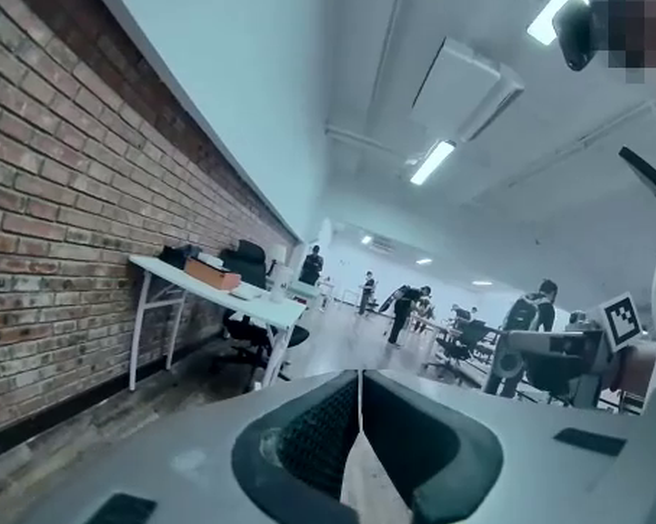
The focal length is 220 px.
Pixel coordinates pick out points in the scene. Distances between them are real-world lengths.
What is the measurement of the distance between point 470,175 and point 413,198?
1229mm

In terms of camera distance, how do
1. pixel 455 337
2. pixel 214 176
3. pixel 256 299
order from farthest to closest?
pixel 455 337 > pixel 214 176 > pixel 256 299

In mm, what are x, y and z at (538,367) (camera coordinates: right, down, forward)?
(277, 144, 197)

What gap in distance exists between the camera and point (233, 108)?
0.983 m

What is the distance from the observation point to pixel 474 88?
1.273 meters

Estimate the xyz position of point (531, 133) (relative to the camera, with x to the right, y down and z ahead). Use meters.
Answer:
(2.368, -1.583, 1.742)

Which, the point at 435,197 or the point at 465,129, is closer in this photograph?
the point at 465,129

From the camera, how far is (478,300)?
13.094ft

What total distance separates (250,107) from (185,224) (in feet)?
2.536

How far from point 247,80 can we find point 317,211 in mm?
3343

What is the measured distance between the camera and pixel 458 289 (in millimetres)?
4176

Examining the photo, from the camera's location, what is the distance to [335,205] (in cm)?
429.7

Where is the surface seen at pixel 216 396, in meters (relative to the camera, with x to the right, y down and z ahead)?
(-0.743, 0.858, 1.228)

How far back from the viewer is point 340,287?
484.5 centimetres

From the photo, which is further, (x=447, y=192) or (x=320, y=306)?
(x=320, y=306)

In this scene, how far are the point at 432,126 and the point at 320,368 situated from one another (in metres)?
2.850

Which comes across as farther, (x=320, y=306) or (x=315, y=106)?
(x=320, y=306)

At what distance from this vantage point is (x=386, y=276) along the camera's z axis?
4.624 m

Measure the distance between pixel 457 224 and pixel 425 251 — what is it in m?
0.910

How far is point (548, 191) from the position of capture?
7.835 ft

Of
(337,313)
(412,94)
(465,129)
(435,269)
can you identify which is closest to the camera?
(465,129)

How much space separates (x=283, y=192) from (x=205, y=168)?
3.638 feet

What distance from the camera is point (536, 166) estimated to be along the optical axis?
6.976ft
